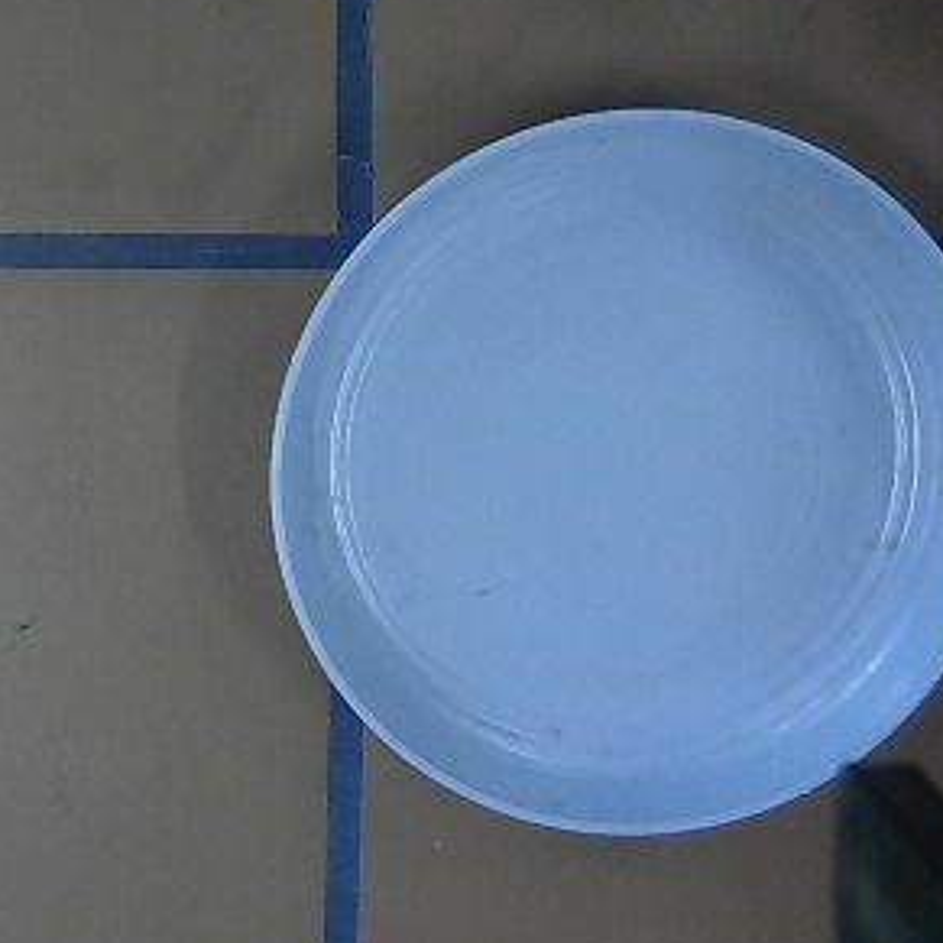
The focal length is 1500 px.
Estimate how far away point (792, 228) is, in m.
0.412
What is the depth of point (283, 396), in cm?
40.9
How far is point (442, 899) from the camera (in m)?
0.444
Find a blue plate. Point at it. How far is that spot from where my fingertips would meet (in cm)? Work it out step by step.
Where the fingertips would meet: pixel (370, 815), depth ≈ 16.0 cm
Blue plate: pixel (643, 455), depth ≈ 42.6 cm
Ahead = object depth − fingertip depth = 42.6 − 16.0 = 26.6 cm
Right of the fingertips ≈ 9.5 cm
Down from the fingertips ≈ -0.2 cm
Total distance = √(ahead² + right² + down²) = √(26.6² + 9.5² + (-0.2)²) = 28.2 cm
